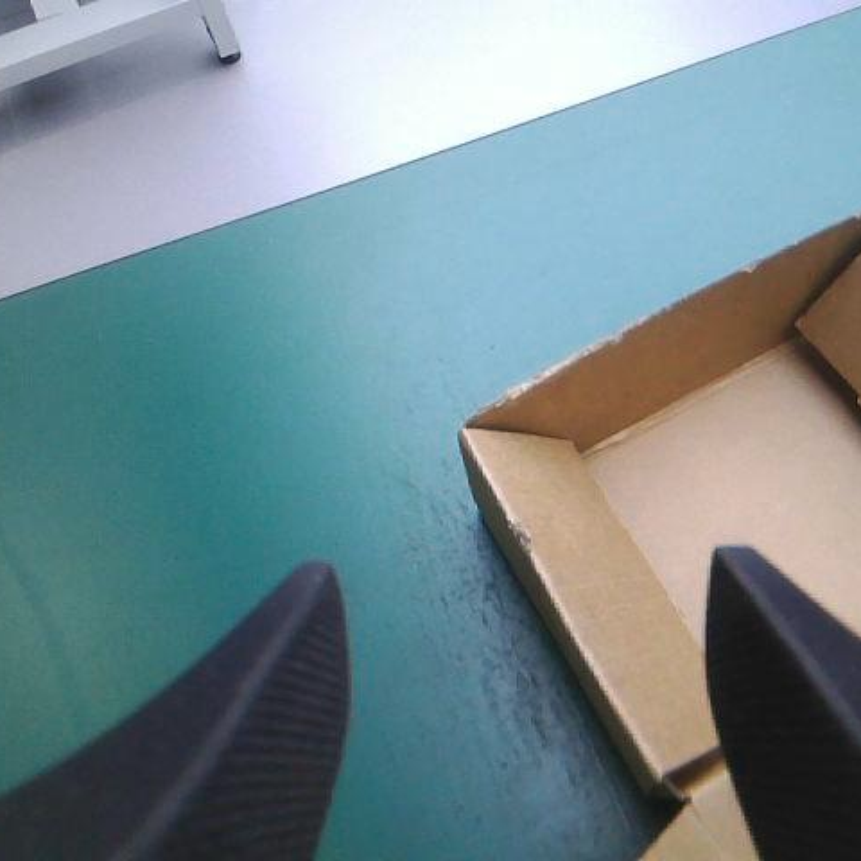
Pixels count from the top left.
fingertips to the box near (756, 467), forward component along the approach axis only? Reply in plain English.
It's 37.5cm.
How much lateral travel brings the tool tip in line with the box near (756, 467)? Reply in plain English.
Best guess: 14.5cm to the right.
